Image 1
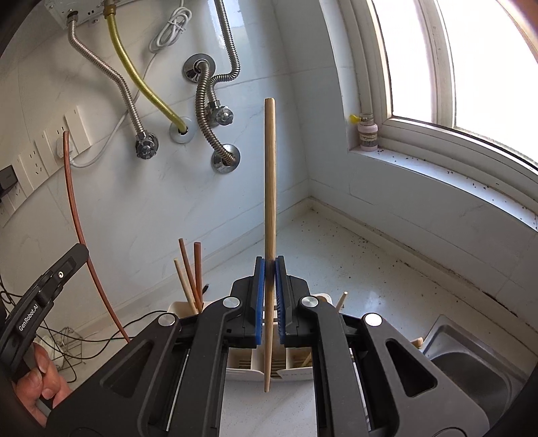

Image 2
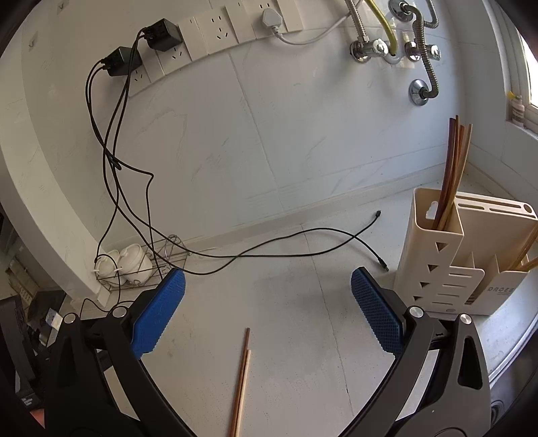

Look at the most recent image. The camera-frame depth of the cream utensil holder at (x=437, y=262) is 164mm.
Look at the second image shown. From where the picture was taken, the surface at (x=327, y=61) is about 288mm away.
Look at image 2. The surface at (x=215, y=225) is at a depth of 479mm.
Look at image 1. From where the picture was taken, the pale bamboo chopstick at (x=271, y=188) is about 117mm away.
